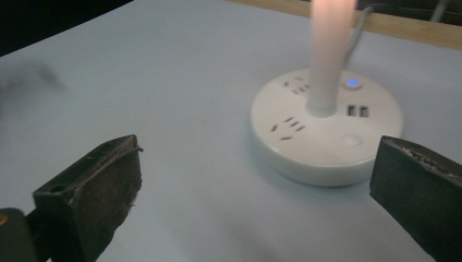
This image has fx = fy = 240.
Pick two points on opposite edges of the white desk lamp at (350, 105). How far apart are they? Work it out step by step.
Physical size ≈ 10.3 cm
Endpoints: (294, 72), (399, 135)
Apparent size = √((399 − 294)² + (135 − 72)²) = 122 px
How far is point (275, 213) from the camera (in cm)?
17.1
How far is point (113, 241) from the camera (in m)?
0.177
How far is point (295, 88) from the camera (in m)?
0.212
